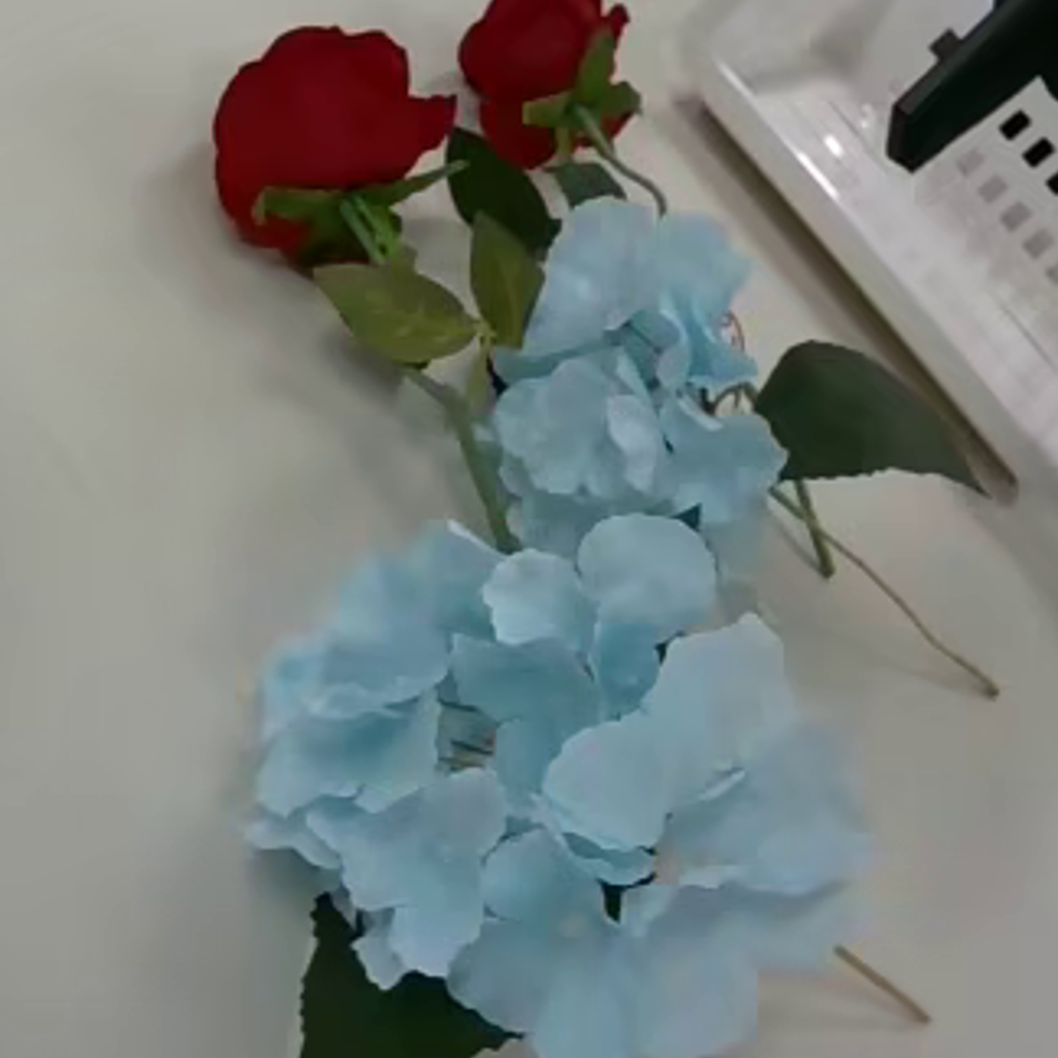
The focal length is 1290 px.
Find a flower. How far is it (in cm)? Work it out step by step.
Position in the image: (302, 106)
Edges: (223, 202), (404, 57)
Span in pixels = sqrt((404 - 223)**2 + (202 - 57)**2) = 232 px
Actual span ~ 8.6 cm
Distance = focal length * actual span / span in pixels = 1290 * 8.6 / 232 = 47.8 cm
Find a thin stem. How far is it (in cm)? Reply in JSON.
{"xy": [987, 680], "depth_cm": 60.7}
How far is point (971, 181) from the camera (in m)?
0.908
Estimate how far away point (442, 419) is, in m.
0.486
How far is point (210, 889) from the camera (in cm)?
33.3
